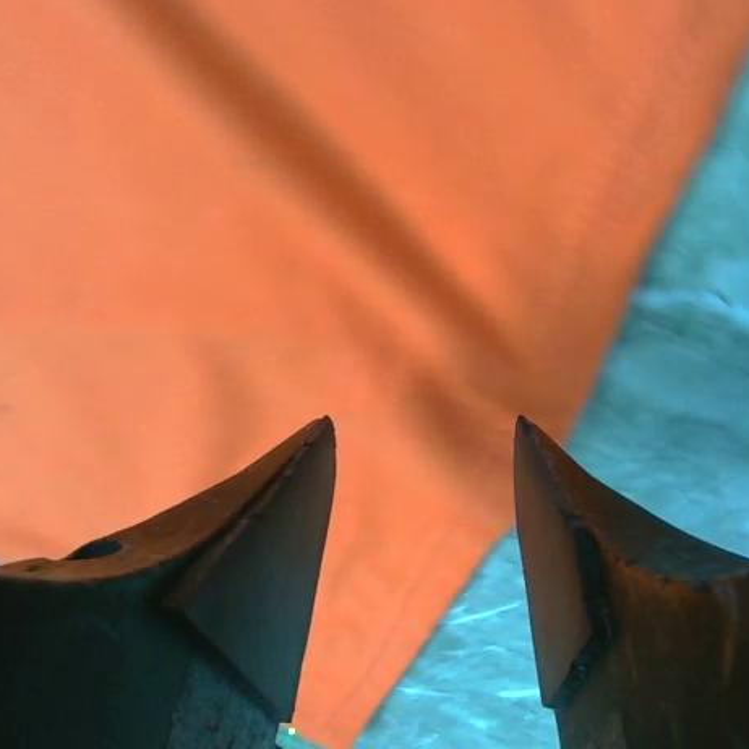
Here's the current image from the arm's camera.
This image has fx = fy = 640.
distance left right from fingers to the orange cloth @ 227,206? 52 mm to the left
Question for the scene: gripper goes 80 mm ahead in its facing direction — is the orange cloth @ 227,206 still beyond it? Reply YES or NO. NO
